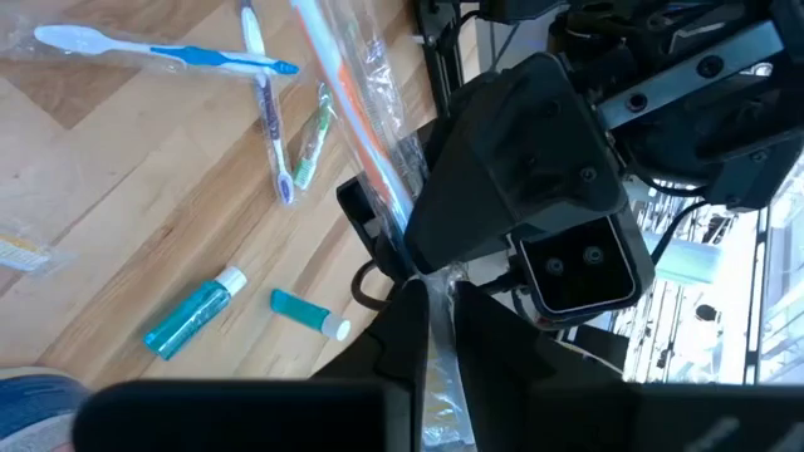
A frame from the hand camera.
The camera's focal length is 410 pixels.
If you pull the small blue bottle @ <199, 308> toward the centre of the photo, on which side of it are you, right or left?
Right.

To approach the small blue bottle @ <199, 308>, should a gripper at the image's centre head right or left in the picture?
Left.

